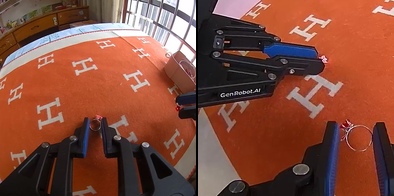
Please report how much more distance separates the camera from the red stone near (345, 125) than from the spot at pixel (210, 105).
A: 1.1 inches
B: 2.3 inches
C: 4.9 inches
D: 0.5 inches
A
What is the direct line distance between the spot at pixel (210, 182) and the red stone near (345, 125)?
A: 6.7 inches
B: 4.0 inches
A
Which sits in front relative to the camera, the spot at pixel (213, 152) or the spot at pixel (275, 58)?
A: the spot at pixel (213, 152)
B: the spot at pixel (275, 58)
B
